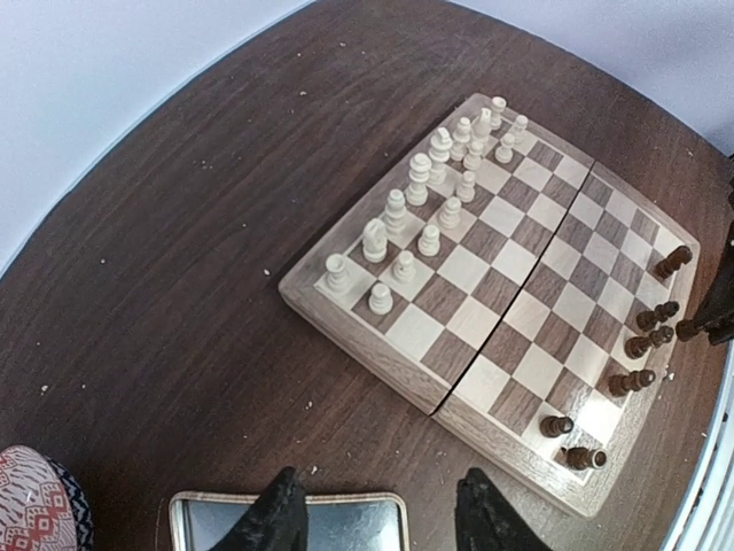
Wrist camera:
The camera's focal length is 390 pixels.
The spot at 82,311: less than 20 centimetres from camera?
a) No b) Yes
a)
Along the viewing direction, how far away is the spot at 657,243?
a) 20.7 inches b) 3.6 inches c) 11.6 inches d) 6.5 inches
c)
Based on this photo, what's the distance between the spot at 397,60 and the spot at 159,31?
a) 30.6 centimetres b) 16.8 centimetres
a)
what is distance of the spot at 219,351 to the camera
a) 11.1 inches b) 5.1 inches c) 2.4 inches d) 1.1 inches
a)
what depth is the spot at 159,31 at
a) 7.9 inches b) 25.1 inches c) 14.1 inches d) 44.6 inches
c)
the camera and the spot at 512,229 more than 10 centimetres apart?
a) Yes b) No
a)
